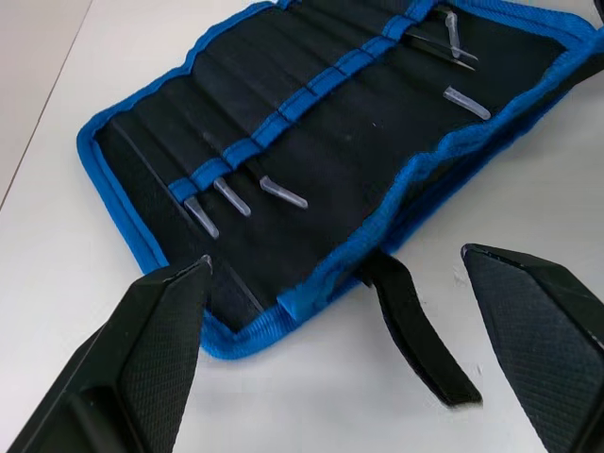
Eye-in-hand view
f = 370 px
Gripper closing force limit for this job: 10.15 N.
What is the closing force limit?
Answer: 10.15 N
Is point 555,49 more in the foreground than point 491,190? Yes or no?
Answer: no
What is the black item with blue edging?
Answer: A fabric tool roll
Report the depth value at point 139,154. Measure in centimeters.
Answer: around 18.2 cm
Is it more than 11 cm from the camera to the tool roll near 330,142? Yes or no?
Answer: yes
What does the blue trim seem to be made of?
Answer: It seems to be made of woven fabric.
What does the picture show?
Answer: A black and blue tool roll holding slim tools with clear tips lies open on a white surface, with dark gripper fingers at the photo's lower edges.
